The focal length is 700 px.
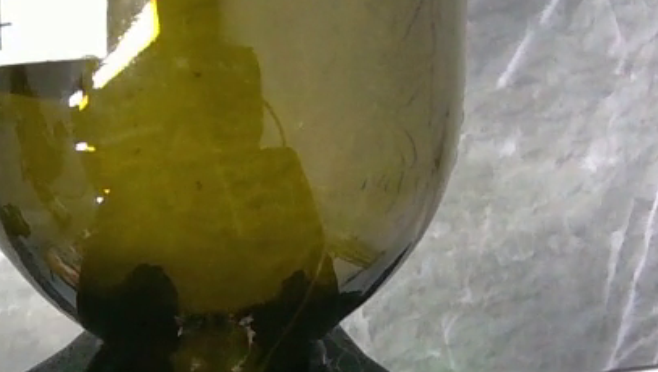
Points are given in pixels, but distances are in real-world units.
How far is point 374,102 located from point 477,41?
224mm

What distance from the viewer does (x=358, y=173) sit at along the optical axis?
0.269 feet

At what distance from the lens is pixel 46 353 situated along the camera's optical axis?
30.5 centimetres

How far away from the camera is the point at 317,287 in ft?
0.28

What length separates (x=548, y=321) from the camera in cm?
32.6

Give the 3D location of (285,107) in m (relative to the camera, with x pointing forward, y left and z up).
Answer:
(0.077, 0.005, 0.008)

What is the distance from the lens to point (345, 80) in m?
0.08

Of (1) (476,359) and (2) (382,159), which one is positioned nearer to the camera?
(2) (382,159)

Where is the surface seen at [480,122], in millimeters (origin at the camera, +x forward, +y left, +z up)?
(301, -62, 26)

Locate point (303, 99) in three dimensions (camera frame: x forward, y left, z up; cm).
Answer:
(7.7, 0.3, 0.9)

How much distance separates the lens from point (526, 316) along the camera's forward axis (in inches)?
12.78

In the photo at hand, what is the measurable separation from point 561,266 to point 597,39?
3.81 inches

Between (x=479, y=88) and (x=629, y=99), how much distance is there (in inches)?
2.48

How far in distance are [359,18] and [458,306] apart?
25.8 cm

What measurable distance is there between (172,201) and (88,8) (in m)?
0.02

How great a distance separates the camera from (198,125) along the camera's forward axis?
7.4 cm

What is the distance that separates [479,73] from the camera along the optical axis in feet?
0.97

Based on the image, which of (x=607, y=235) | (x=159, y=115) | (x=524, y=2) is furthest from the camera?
(x=607, y=235)

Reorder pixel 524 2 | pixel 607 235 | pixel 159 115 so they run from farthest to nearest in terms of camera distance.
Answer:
pixel 607 235 → pixel 524 2 → pixel 159 115

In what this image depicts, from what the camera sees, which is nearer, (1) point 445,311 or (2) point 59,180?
(2) point 59,180

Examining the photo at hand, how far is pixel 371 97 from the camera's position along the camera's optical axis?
3.19 inches

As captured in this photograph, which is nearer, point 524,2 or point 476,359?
point 524,2
